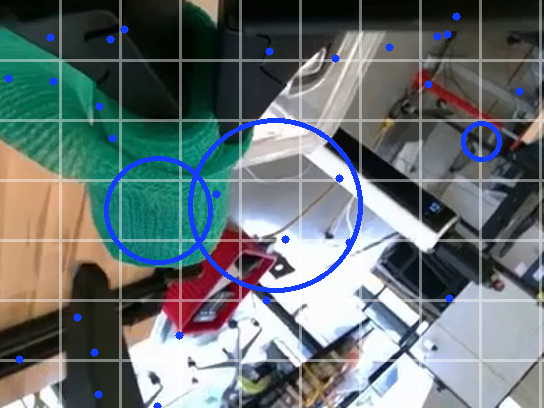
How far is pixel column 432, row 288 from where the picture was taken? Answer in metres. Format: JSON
{"estimate_m": 4.80}
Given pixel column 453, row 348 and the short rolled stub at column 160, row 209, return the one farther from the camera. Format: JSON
{"estimate": "pixel column 453, row 348"}
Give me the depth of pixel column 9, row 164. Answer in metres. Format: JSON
{"estimate_m": 0.44}
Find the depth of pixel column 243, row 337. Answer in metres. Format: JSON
{"estimate_m": 3.56}
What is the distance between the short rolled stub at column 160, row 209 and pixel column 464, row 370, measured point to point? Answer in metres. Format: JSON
{"estimate_m": 4.83}
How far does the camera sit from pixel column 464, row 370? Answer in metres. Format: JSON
{"estimate_m": 4.35}
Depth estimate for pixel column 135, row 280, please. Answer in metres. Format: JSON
{"estimate_m": 0.71}
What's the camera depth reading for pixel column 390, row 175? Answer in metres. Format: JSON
{"estimate_m": 1.63}
